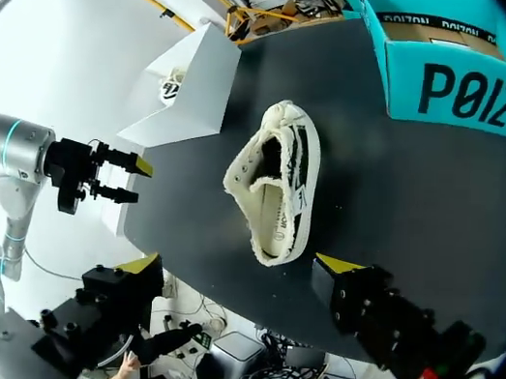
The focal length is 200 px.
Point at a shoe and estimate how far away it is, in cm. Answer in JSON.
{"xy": [278, 184], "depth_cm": 24.9}
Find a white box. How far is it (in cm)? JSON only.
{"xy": [183, 87], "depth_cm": 37.2}
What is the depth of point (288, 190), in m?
0.230
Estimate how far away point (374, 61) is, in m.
0.266
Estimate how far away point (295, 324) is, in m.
0.258
